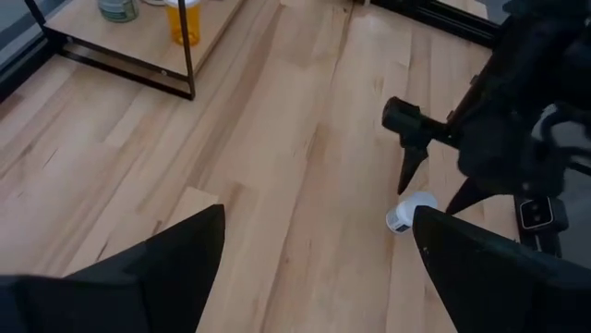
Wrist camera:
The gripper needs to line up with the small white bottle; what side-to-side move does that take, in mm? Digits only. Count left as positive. -117
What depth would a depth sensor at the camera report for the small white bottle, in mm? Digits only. 376
